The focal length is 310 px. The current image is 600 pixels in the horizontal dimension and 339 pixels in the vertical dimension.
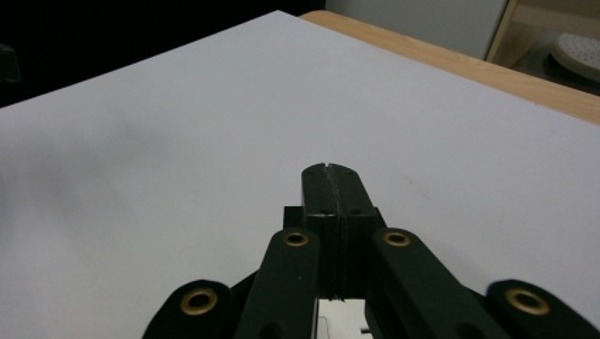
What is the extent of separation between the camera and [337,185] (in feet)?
0.301

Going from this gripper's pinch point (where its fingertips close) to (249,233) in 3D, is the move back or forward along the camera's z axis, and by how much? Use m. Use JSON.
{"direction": "forward", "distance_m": 0.102}

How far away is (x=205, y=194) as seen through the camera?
24.2 cm

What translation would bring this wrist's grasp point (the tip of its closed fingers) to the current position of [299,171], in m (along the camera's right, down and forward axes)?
(-0.009, -0.005, 0.143)

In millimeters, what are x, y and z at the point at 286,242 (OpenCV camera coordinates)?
(-3, 16, 69)

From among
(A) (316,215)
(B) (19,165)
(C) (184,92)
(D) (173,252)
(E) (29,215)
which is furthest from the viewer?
(C) (184,92)

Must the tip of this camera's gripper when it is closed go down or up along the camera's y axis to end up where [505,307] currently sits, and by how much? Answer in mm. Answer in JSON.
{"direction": "down", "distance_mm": 18}

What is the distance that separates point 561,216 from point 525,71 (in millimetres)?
1638

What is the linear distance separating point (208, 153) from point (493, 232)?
23.0cm

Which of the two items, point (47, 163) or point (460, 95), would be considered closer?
point (47, 163)

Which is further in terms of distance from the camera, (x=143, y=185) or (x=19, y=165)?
(x=19, y=165)

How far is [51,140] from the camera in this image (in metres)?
0.300

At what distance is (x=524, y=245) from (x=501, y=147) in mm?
98

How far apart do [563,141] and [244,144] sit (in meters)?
0.280

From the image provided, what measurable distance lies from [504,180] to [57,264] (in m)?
0.328

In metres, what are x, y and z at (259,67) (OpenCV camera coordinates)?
(-0.050, -0.129, 0.386)

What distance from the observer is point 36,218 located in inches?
9.17

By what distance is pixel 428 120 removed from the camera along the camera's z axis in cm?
29.4

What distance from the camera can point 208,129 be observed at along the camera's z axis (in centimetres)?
30.2

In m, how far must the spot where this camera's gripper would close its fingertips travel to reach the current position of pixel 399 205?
0.132

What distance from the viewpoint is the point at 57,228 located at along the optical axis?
0.226 m

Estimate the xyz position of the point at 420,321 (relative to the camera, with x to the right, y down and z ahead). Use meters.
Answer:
(0.020, 0.025, 0.050)

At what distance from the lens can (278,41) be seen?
0.434 meters

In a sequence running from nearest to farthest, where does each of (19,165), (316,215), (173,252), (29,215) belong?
(316,215) → (173,252) → (29,215) → (19,165)

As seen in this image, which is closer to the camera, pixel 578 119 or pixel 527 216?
pixel 527 216

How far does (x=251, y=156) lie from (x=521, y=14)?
4.444 feet

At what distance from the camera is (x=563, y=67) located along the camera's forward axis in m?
1.468
